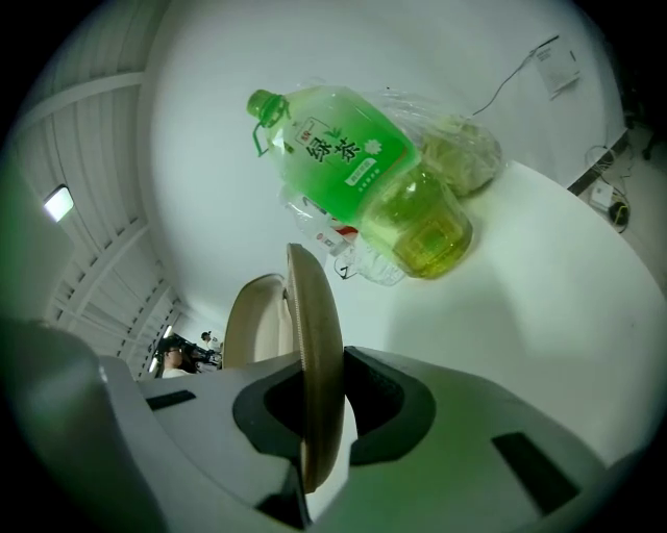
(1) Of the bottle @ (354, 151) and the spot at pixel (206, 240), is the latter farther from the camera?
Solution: Yes.
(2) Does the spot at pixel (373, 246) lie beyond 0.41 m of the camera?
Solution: No.
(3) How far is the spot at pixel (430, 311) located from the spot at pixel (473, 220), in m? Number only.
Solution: 0.148
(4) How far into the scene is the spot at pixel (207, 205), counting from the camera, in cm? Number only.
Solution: 102.4
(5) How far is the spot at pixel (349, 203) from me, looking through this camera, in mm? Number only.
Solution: 137
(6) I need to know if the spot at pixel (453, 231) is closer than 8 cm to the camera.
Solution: No.
